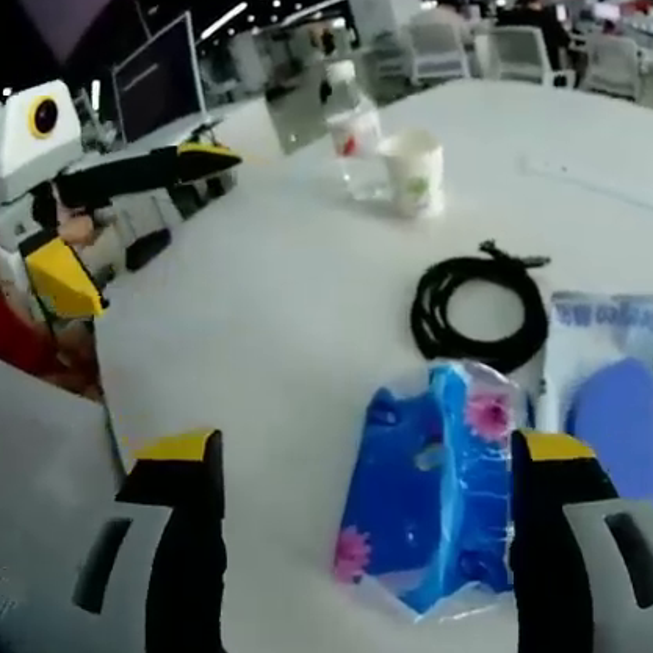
The width across the paper cup works out to 5 cm.
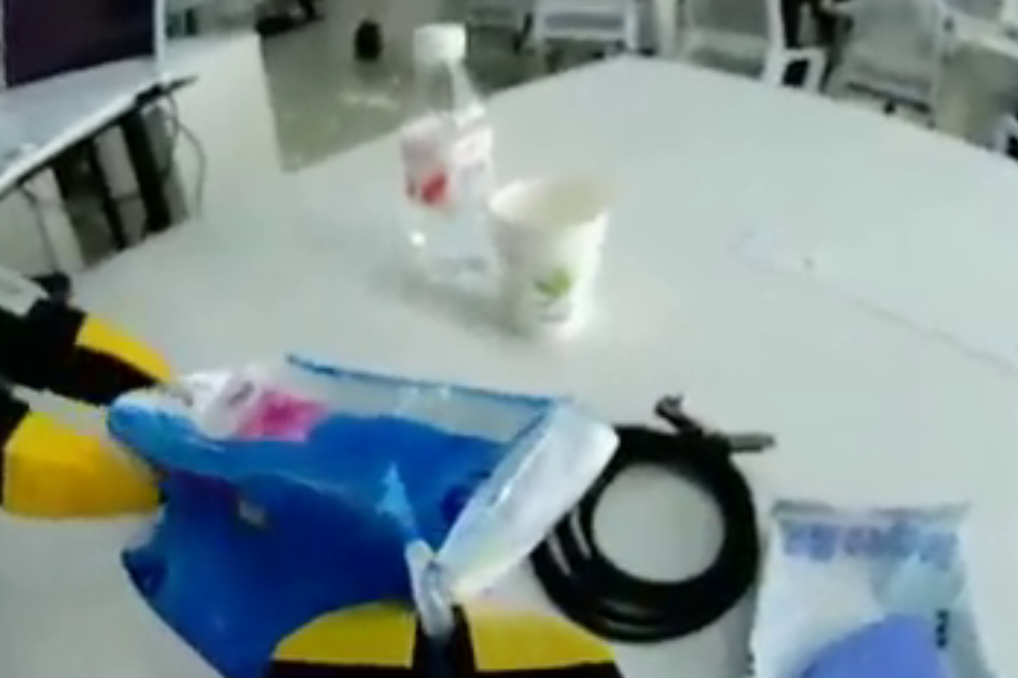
The width across the cup works out to 6 cm.
